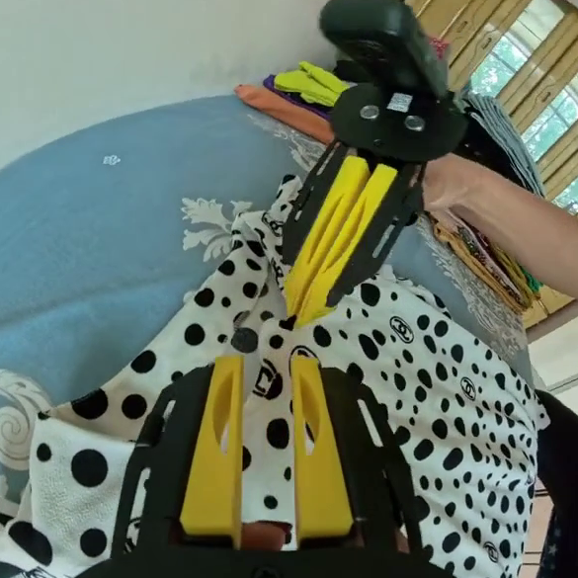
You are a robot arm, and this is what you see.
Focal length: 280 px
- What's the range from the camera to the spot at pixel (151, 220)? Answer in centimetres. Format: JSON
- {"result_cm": 30.1}
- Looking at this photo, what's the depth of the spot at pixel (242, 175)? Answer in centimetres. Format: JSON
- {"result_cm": 43.2}
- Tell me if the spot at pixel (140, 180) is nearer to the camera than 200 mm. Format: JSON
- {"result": false}
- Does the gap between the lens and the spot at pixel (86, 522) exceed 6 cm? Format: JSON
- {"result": true}
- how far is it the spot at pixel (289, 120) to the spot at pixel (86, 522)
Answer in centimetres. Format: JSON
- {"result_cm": 81.8}
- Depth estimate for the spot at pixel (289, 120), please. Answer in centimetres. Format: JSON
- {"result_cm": 66.5}
